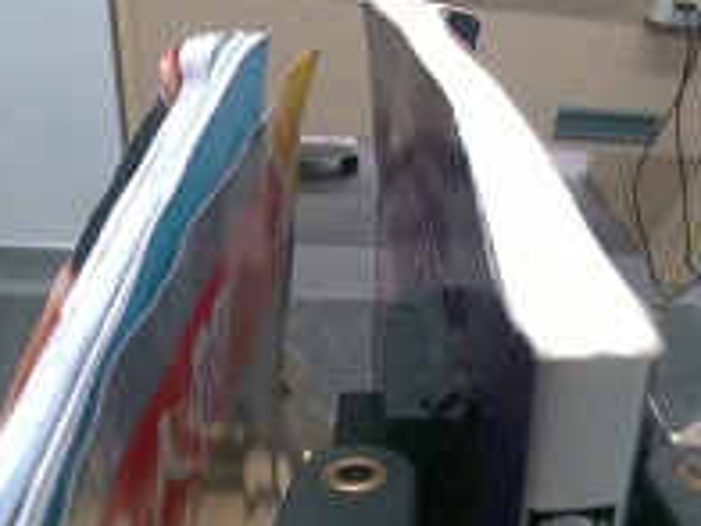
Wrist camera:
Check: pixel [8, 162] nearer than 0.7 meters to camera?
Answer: No
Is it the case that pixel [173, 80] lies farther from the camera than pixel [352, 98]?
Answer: No
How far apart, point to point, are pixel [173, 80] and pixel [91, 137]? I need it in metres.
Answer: 1.36
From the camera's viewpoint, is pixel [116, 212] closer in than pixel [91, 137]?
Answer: Yes
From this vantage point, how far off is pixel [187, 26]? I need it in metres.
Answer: 1.36
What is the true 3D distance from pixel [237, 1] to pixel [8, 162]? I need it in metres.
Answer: 0.52
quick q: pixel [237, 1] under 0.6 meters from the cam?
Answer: No
